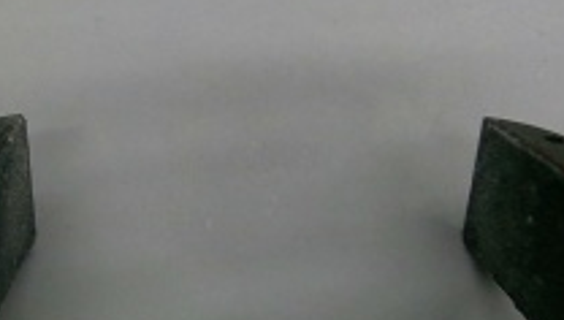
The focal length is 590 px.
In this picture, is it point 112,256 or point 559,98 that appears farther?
point 559,98

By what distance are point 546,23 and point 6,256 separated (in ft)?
0.381

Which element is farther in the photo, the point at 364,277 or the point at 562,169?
the point at 364,277

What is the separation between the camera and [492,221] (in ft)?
0.302

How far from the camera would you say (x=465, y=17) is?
0.427 ft

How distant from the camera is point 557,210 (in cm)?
7.8

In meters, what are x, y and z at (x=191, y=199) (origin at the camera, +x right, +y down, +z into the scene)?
(-0.017, 0.007, 0.105)

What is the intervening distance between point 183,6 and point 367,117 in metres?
0.045

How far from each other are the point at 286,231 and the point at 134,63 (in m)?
0.045

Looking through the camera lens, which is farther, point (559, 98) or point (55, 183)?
point (559, 98)

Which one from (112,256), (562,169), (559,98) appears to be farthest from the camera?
(559,98)

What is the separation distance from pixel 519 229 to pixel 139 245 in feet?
0.192

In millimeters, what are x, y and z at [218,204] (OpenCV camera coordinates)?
(-12, 8, 106)

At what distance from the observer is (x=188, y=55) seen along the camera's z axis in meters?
0.118

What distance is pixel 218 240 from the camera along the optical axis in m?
0.103

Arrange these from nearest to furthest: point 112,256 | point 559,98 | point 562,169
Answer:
point 562,169 → point 112,256 → point 559,98

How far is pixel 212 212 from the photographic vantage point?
10.5cm

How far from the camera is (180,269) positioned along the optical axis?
100 millimetres

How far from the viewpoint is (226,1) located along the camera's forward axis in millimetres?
125

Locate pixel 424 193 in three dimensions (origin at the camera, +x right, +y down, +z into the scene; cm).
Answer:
(2.5, 0.6, 11.2)

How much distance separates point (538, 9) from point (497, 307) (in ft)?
0.230

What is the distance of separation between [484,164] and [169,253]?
5.2 centimetres

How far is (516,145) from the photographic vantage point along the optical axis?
85mm
